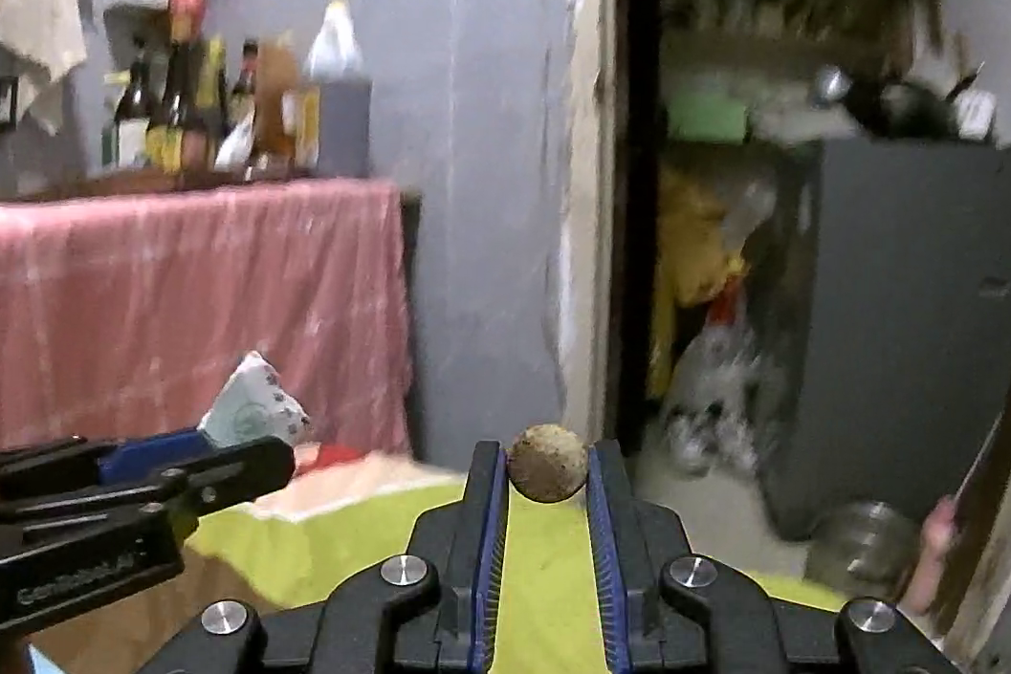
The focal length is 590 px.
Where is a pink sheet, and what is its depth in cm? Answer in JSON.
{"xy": [99, 317], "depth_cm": 34.7}
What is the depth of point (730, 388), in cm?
158.9
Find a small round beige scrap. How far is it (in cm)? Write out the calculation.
Pixel: (545, 460)
Edge pixels: (508, 463), (586, 463)
Apparent size = 586 - 508 = 78 px
Physical size ~ 1.6 cm
Distance = focal length * physical size / apparent size = 590 * 1.6 / 78 = 12.1 cm
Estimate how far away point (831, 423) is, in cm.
104.1
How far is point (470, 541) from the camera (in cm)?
8.6
